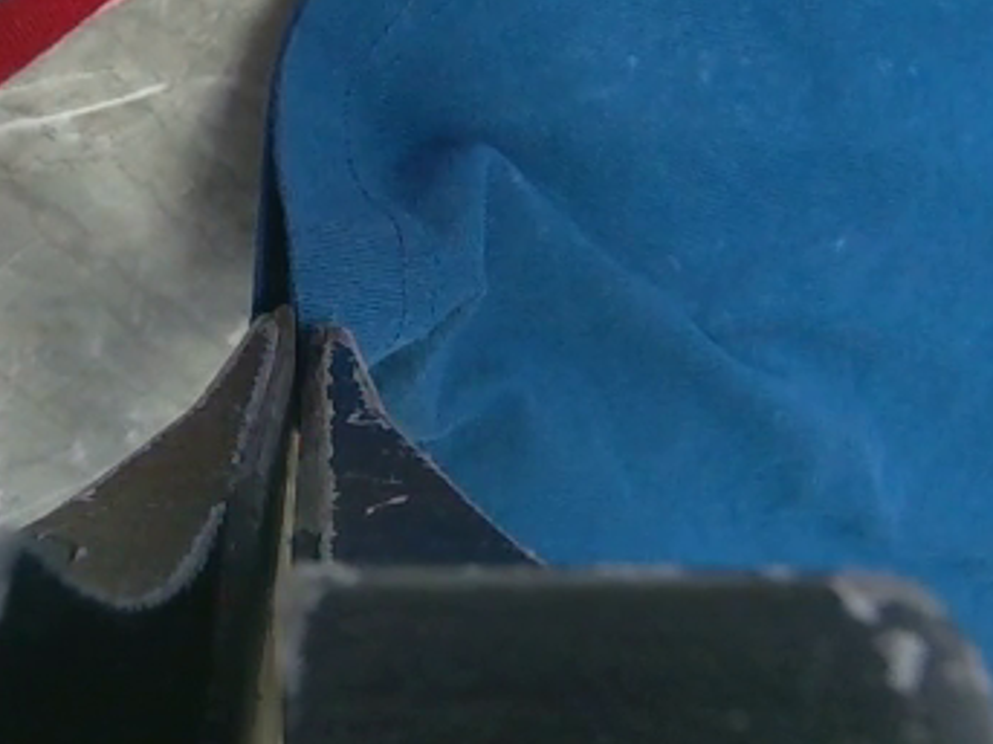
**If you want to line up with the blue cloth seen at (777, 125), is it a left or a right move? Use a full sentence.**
With respect to the fingers, the blue cloth seen at (777, 125) is located on the right.

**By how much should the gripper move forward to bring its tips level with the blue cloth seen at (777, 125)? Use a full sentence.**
In the pointing direction, the distance still to close between the jaws and the blue cloth seen at (777, 125) is 95 mm.

